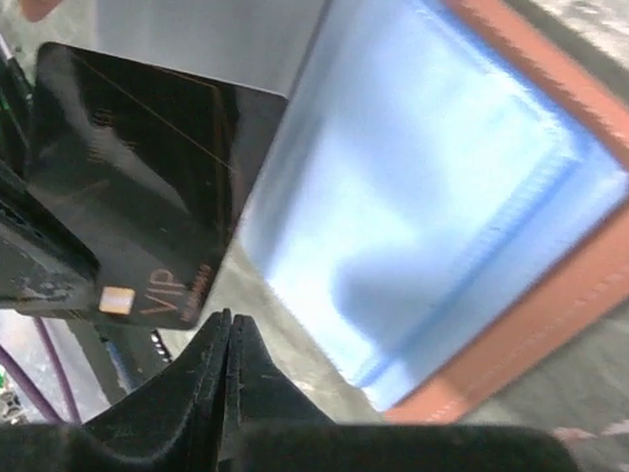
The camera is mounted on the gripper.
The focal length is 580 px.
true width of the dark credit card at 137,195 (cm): 5.2
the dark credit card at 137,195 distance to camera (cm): 14.3
